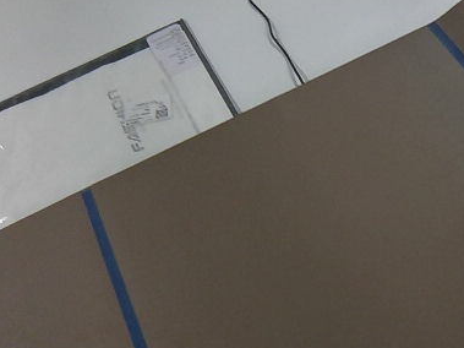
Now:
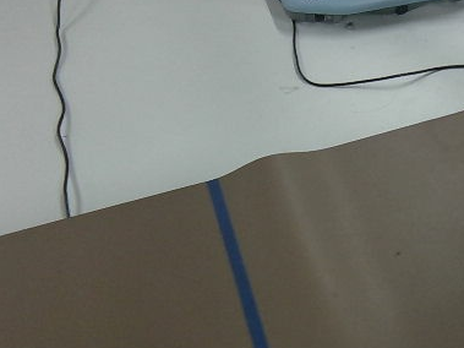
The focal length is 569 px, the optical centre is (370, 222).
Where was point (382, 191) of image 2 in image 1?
out of view
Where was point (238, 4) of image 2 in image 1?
out of view
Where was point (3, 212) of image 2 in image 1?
[255, 98]
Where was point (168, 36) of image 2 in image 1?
out of view
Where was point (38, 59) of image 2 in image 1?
out of view
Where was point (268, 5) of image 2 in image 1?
out of view
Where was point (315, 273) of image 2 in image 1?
out of view
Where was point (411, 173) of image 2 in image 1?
out of view
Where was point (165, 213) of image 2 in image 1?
[408, 50]
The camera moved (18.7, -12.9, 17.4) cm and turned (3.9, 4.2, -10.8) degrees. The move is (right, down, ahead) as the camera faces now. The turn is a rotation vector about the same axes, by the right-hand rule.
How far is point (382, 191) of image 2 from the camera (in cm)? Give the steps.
In image 1: out of view, so can't triangulate
Depth by eye: about 47.7 cm
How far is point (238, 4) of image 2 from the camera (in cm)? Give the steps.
In image 1: out of view, so can't triangulate
Depth by eye: about 73.6 cm
